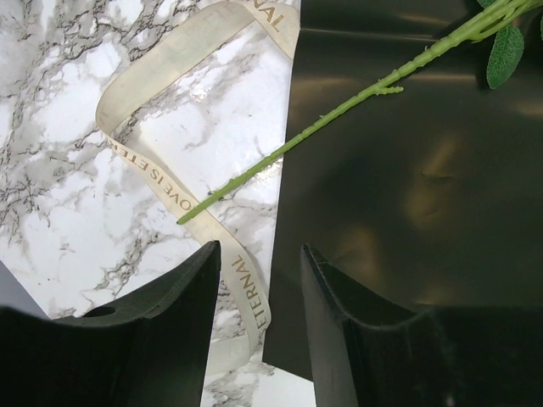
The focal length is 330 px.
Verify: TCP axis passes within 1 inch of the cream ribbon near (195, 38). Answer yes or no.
No.
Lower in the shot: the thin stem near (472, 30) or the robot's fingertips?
The robot's fingertips.
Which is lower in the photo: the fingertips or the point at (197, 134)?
The fingertips.
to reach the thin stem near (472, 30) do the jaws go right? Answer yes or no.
Yes.
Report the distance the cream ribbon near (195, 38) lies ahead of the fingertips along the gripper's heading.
Approx. 15.4 centimetres.
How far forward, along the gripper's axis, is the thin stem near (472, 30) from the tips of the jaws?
Approx. 9.3 centimetres.
